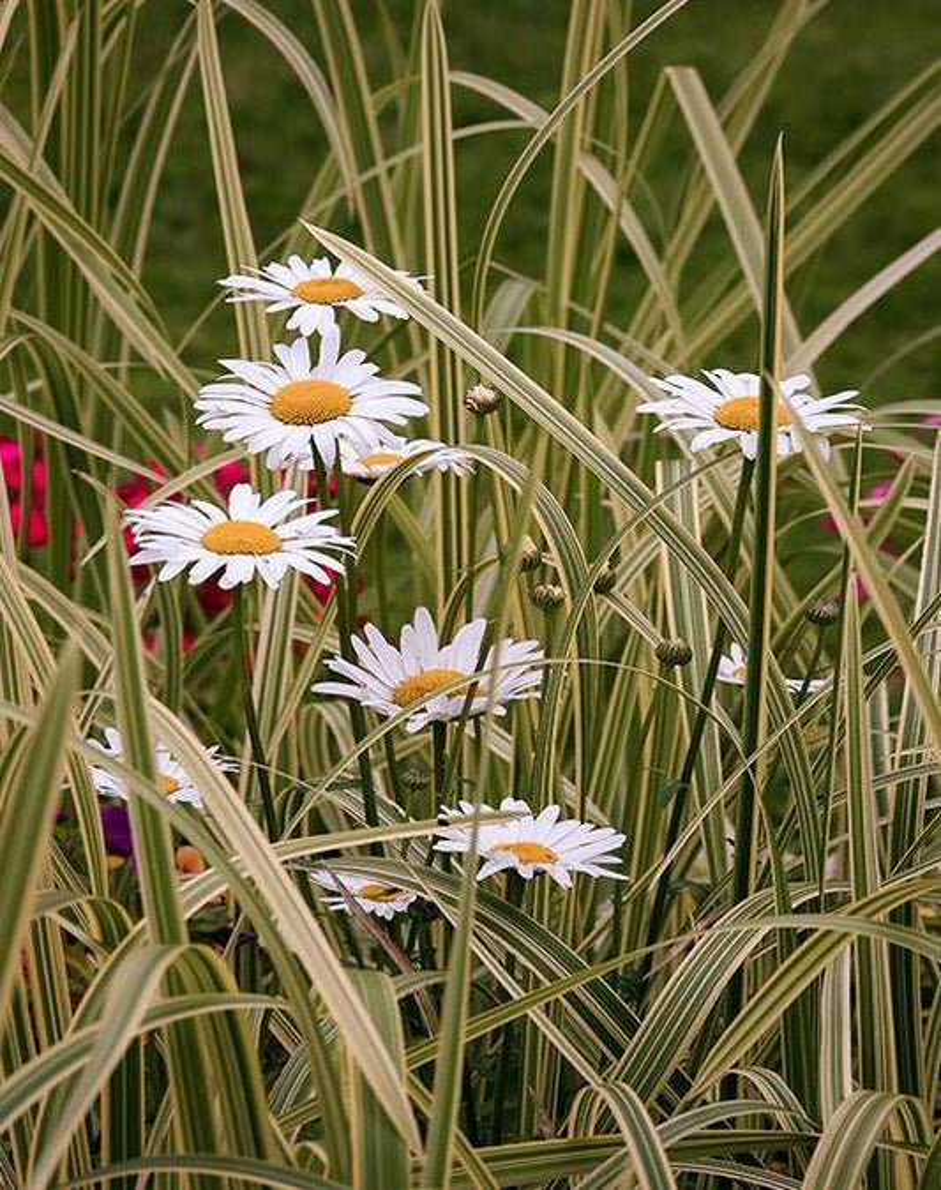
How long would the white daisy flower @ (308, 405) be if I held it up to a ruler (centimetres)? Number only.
6.6
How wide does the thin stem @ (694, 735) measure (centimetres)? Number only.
0.3
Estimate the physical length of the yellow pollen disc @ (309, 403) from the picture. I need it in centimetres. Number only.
2.3
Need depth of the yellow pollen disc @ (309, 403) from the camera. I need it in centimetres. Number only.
81.8
